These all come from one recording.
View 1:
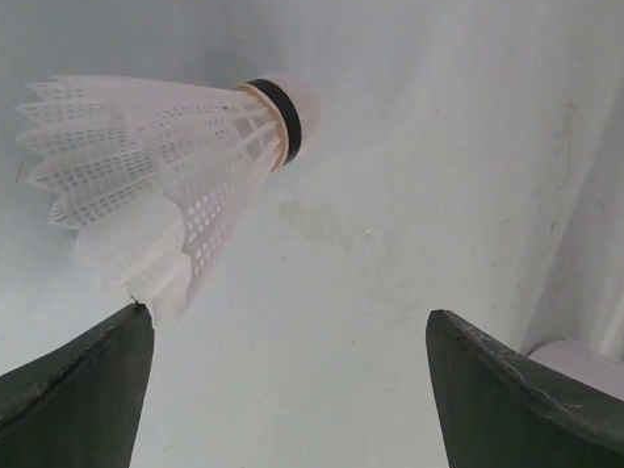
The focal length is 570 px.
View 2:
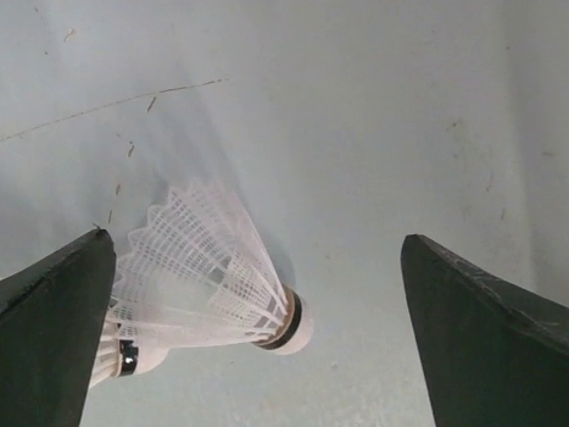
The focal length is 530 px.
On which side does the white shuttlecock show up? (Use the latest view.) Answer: Left.
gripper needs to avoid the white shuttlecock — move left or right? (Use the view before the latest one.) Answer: Right.
